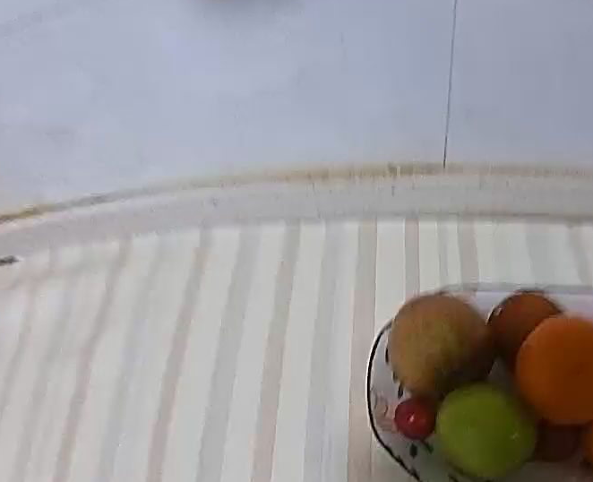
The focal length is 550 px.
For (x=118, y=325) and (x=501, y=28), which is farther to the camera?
(x=118, y=325)

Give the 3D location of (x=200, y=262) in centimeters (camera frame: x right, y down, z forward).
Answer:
(-8.3, 1.5, 46.9)

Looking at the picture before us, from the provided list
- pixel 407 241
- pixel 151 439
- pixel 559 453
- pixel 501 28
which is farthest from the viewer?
pixel 407 241

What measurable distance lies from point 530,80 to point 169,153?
0.284 metres

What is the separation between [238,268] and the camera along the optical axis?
456mm

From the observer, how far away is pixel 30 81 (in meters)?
0.397

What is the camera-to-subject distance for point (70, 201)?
1.625 feet

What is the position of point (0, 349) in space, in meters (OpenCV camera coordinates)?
(-0.278, 0.079, 0.451)

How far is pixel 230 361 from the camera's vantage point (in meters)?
0.394

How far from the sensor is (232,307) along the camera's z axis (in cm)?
42.8

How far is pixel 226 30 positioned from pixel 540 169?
268 mm

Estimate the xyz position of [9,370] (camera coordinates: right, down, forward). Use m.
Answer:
(-0.259, 0.094, 0.432)

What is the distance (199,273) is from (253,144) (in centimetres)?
11.4

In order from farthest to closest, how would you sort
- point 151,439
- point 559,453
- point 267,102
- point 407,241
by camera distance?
1. point 407,241
2. point 267,102
3. point 151,439
4. point 559,453

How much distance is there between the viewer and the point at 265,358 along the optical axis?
390 mm

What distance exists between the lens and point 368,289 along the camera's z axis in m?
0.417

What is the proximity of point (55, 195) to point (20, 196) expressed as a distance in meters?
0.041

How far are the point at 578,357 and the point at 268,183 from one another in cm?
28.4

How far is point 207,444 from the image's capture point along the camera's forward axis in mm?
353

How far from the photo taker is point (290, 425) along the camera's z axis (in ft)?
1.152

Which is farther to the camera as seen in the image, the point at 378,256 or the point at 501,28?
the point at 378,256

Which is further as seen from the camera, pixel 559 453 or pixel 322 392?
pixel 322 392

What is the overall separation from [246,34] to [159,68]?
71 millimetres
